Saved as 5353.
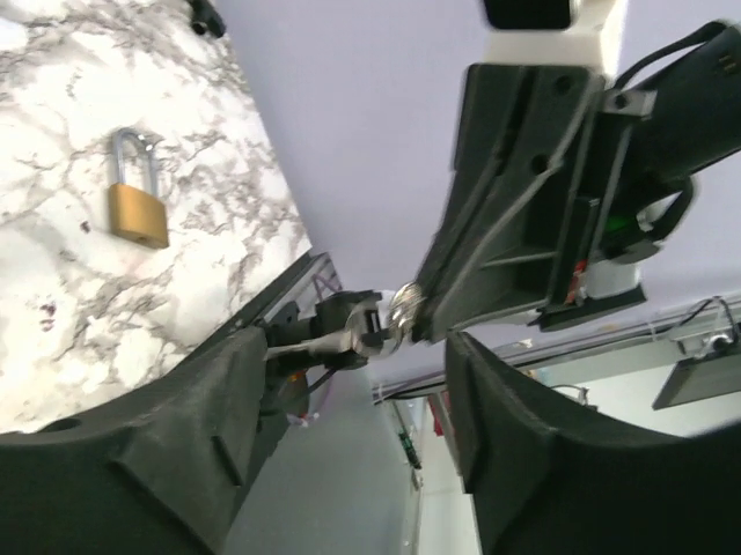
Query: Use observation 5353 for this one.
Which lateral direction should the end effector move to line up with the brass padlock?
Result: left
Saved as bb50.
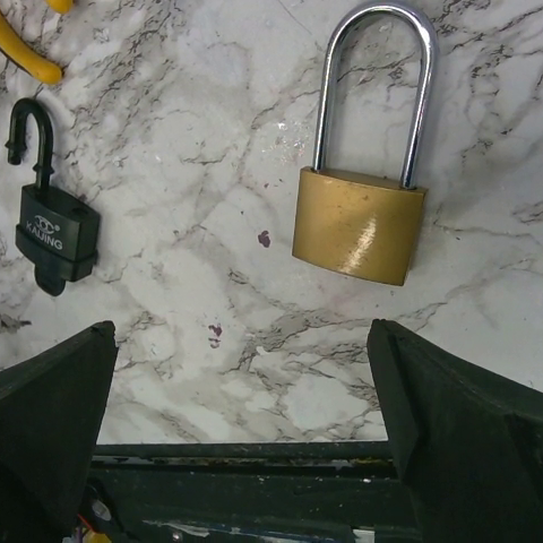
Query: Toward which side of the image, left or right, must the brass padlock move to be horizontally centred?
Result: left
